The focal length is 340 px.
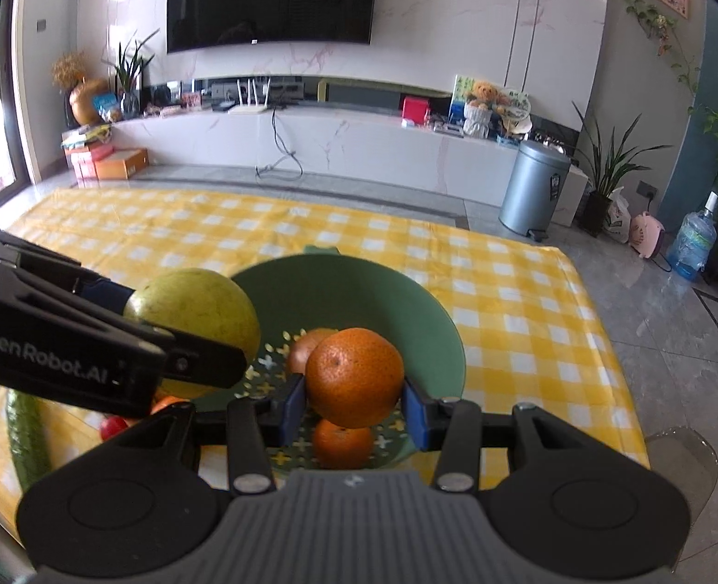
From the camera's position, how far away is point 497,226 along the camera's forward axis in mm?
1480

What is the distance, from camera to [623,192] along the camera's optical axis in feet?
5.37

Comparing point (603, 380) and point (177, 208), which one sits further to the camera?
point (177, 208)

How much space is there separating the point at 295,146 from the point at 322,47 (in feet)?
1.93

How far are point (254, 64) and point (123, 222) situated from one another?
5.341 feet

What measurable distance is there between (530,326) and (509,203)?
126.9 cm

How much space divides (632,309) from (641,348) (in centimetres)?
24.7

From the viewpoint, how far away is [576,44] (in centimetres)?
119.7

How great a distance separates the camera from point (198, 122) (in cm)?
160.4

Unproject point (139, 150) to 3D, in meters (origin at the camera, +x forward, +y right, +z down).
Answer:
(1.707, -1.349, -0.885)

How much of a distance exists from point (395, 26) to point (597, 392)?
181.1cm

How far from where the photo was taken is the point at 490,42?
1336 millimetres

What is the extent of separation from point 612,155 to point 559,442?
202.3 cm

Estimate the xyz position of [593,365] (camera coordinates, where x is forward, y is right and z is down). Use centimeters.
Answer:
(33.3, 27.6, 8.4)

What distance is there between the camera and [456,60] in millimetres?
1440

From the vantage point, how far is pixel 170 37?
1.40 m

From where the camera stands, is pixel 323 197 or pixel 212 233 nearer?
pixel 212 233

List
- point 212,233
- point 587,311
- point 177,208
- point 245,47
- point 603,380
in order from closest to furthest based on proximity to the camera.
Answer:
point 603,380 → point 587,311 → point 212,233 → point 177,208 → point 245,47

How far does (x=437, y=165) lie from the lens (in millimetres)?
1584

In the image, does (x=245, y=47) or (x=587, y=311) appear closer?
(x=587, y=311)

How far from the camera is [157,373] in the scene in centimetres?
7.6

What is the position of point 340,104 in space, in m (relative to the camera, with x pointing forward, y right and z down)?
(1.714, -0.100, -1.032)

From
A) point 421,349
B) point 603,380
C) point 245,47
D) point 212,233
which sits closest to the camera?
point 421,349
